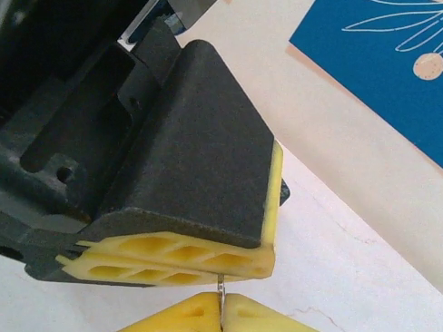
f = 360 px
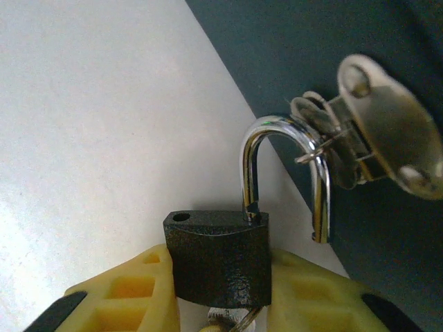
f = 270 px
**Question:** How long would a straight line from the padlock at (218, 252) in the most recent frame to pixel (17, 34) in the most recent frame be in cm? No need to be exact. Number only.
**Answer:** 10

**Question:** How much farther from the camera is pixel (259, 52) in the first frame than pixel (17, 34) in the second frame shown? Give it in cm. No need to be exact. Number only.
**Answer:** 52

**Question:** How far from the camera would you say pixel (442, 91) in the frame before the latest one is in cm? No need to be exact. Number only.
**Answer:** 48

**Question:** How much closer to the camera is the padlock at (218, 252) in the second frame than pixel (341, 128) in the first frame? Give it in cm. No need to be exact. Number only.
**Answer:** 49

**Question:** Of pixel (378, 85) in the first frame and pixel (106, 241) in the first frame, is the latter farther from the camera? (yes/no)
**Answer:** no

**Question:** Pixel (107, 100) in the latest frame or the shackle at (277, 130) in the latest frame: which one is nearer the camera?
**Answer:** shackle at (277, 130) in the latest frame

